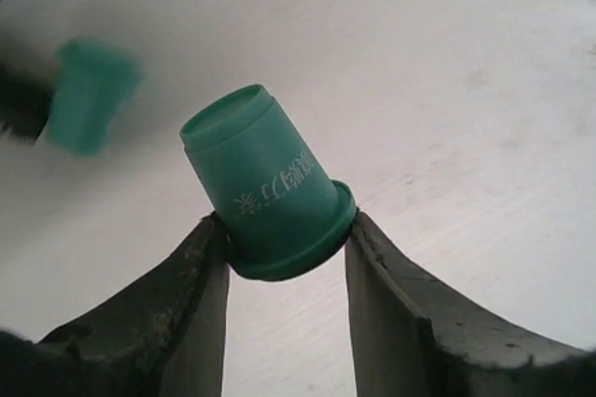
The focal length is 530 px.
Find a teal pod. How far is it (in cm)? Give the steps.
Pixel: (287, 215)
Opposite edges: (225, 96), (311, 269)
Size in the image = √((311 - 225)² + (269 - 96)²) = 193 px
Actual size ≈ 4.7 cm
Distance from the camera = focal length × actual size / size in the image = 530 × 4.7 / 193 = 12.9 cm
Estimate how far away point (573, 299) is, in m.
0.257
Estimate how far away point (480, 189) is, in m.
0.249
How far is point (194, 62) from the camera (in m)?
0.236
